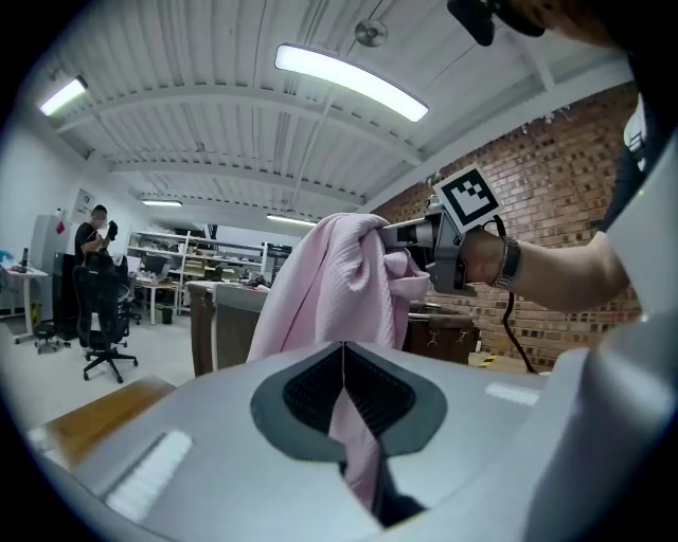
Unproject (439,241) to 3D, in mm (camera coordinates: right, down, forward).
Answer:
(132, -31, 196)

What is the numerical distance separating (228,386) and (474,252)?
27.0 cm

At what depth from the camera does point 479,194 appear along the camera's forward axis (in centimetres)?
16.3

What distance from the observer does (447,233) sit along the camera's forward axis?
0.189 meters

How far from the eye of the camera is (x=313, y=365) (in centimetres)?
7.4

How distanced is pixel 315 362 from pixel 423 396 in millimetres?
54

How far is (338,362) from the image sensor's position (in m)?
0.096

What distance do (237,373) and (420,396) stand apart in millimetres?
79

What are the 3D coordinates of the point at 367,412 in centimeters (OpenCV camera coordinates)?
(1.6, 9.1, 7.7)

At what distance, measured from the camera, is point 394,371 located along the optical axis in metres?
0.067

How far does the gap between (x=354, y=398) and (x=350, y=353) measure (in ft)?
0.119

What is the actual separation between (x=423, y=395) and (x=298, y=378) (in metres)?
0.053

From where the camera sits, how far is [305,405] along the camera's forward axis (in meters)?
0.063

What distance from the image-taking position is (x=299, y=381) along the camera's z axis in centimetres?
6.3

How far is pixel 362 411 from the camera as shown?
0.081 m

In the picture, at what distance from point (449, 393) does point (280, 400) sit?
2.52 inches

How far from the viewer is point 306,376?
0.221 ft

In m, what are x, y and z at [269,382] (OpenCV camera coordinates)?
(-0.030, 0.050, 0.056)
